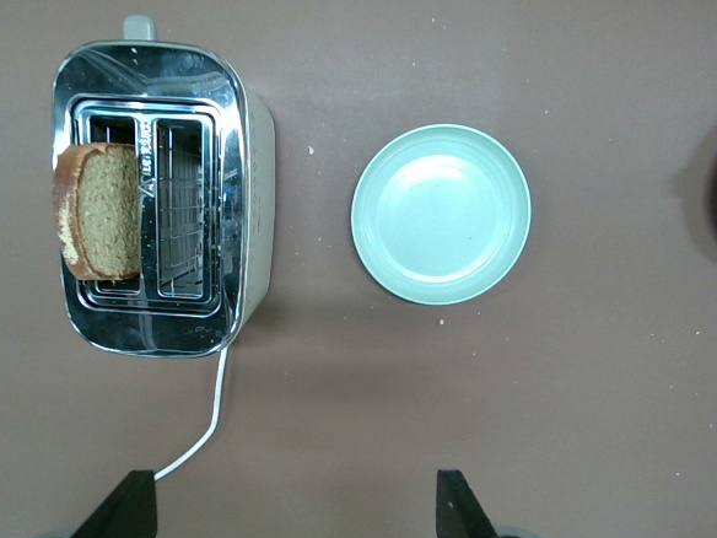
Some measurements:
> Looking at the image, how far left or right of the fingertips is the mint-green plate at (x=442, y=203)?
A. 14.0 cm left
B. 14.0 cm right
B.
> What's the fingertip-to-target distance if the target is the bread slice at (x=96, y=175)?
A. 28.4 cm
B. 60.4 cm
A.
> Depth estimate for the mint-green plate at (x=442, y=203), please.
A. 28.6 cm
B. 15.1 cm
C. 54.0 cm
C.
> in my own camera frame should I move up or down so I'm pointing straight at the mint-green plate at (x=442, y=203)
A. up
B. down
A.
